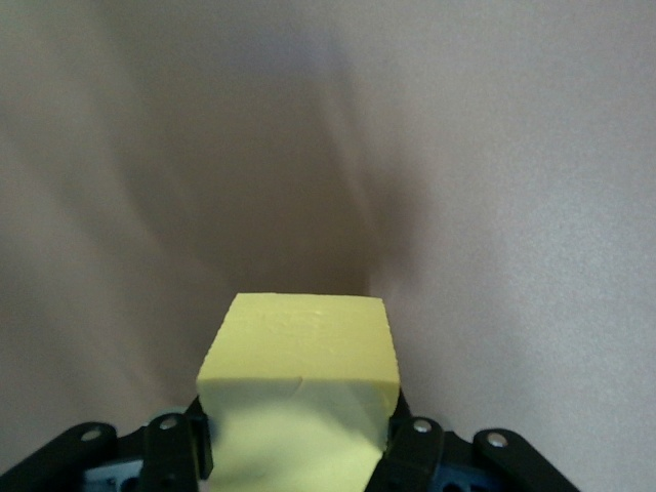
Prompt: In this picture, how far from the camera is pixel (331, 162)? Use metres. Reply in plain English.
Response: About 0.176 m.

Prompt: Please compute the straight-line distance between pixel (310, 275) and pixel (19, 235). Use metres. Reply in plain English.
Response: The distance is about 0.181 m.

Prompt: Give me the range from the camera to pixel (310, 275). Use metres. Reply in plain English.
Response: Somewhere near 0.197 m.

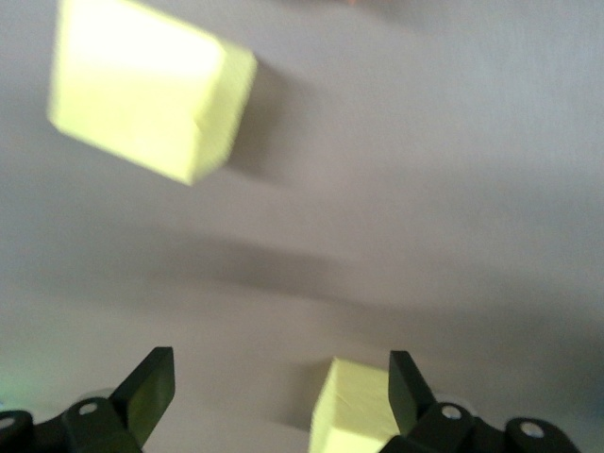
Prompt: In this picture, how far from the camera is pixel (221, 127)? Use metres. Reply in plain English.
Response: About 0.182 m.

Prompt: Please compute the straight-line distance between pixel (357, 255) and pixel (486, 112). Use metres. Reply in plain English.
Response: The distance is about 0.105 m.

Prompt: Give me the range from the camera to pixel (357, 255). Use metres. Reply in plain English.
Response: Somewhere near 0.226 m.

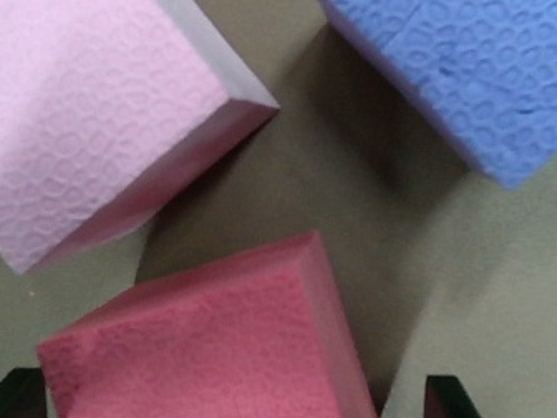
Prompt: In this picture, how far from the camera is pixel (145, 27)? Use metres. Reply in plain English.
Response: About 0.126 m.

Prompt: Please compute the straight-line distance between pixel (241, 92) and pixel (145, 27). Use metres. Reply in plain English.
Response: The distance is about 0.026 m.

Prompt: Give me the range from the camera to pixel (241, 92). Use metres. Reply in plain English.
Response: Somewhere near 0.140 m.

